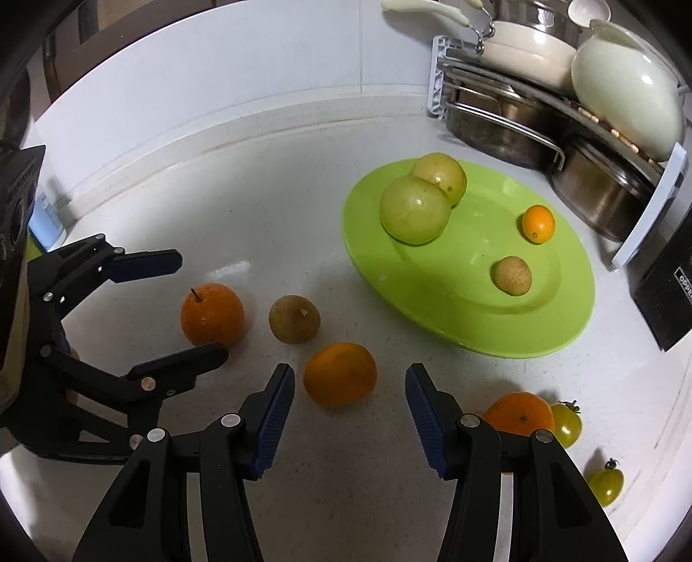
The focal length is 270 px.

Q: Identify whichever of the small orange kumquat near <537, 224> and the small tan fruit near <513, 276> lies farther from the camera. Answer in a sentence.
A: Of the pair the small orange kumquat near <537, 224> and the small tan fruit near <513, 276>, the one farther out is the small orange kumquat.
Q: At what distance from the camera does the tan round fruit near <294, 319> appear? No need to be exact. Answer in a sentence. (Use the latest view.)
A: The tan round fruit near <294, 319> has a depth from the camera of 14 centimeters.
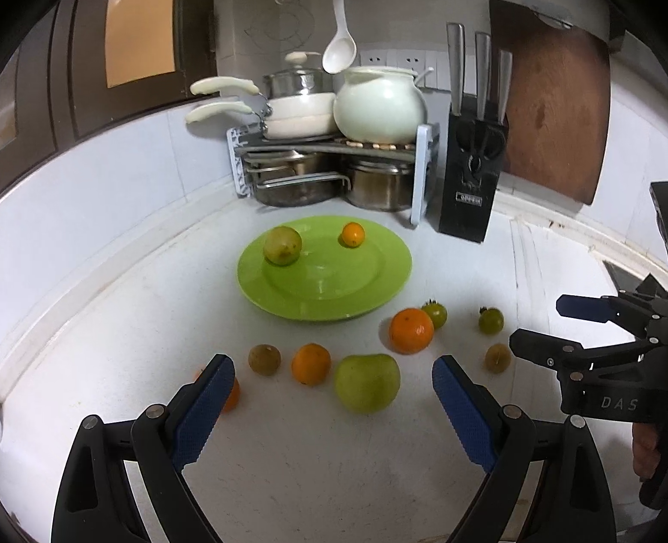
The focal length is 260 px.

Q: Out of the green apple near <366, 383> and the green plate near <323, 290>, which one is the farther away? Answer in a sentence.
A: From the camera's viewpoint, the farther of the green apple near <366, 383> and the green plate near <323, 290> is the green plate.
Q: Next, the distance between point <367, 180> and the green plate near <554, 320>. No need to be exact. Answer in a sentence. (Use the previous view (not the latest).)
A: As the crow flies, point <367, 180> to the green plate near <554, 320> is 19 centimeters.
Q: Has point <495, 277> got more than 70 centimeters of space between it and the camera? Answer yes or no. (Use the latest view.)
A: No
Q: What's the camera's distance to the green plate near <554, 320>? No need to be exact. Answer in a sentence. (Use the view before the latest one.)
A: The camera is separated from the green plate near <554, 320> by 14 centimeters.
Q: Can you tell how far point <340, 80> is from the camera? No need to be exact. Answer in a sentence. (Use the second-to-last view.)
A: Measured from the camera, point <340, 80> is 32 centimeters away.
